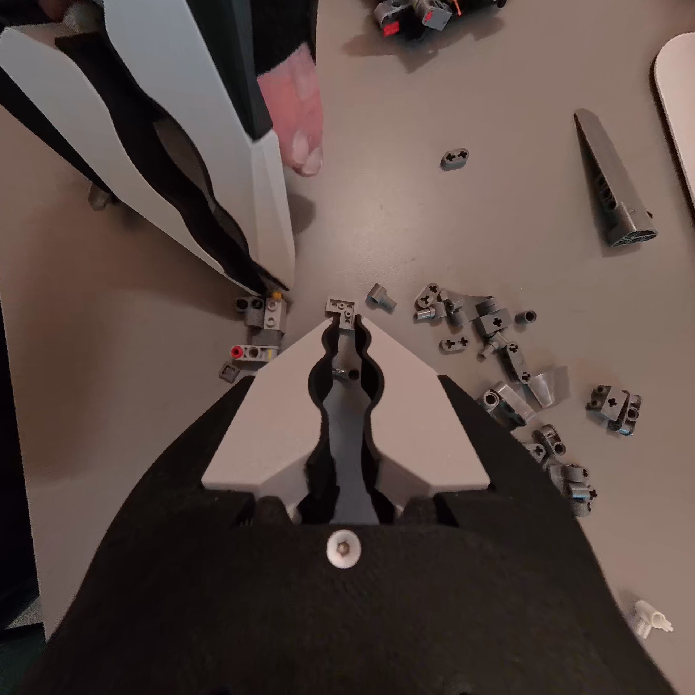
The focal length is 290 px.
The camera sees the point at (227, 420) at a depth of 3.1 in.
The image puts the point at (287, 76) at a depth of 3.6 in.
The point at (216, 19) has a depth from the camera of 2.6 in.
